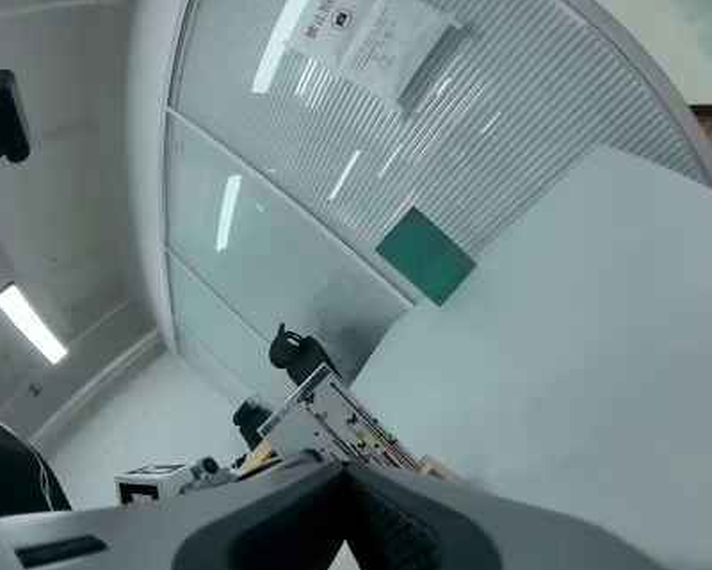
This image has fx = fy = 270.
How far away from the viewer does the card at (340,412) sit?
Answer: 8.2 inches.
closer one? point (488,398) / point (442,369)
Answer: That's point (488,398).
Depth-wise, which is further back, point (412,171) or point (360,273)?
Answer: Looks like point (360,273).
